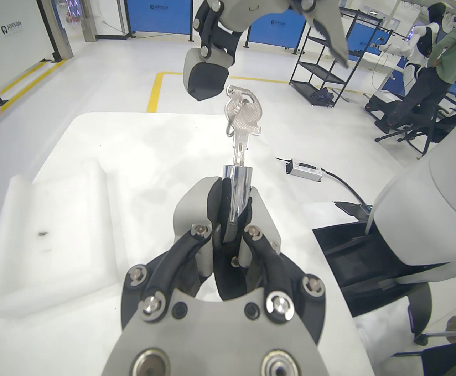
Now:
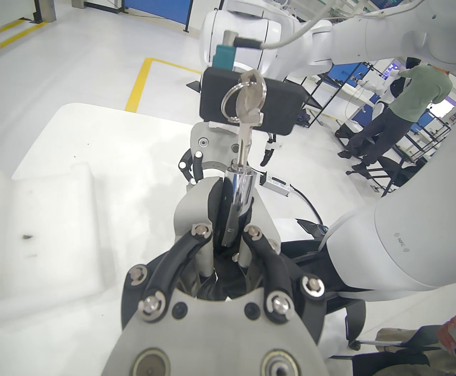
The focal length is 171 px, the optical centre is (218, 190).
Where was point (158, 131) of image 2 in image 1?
[166, 125]
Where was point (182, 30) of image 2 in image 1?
[188, 41]
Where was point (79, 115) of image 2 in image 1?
[92, 122]
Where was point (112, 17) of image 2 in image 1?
[122, 43]
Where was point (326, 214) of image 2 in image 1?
[368, 194]
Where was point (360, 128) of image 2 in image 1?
[393, 97]
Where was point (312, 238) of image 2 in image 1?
[355, 220]
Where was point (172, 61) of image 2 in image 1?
[181, 71]
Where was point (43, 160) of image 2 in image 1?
[59, 164]
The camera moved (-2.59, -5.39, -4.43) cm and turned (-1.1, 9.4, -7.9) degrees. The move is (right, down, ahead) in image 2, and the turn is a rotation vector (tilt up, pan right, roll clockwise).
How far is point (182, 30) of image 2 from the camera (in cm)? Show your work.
Same point in image 1: (188, 41)
Lens distortion: too large to triangulate
Estimated depth ~ 382.8 cm
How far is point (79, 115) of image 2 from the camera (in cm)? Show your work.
Same point in image 1: (92, 122)
Lens distortion: too large to triangulate
Estimated depth ~ 47.4 cm
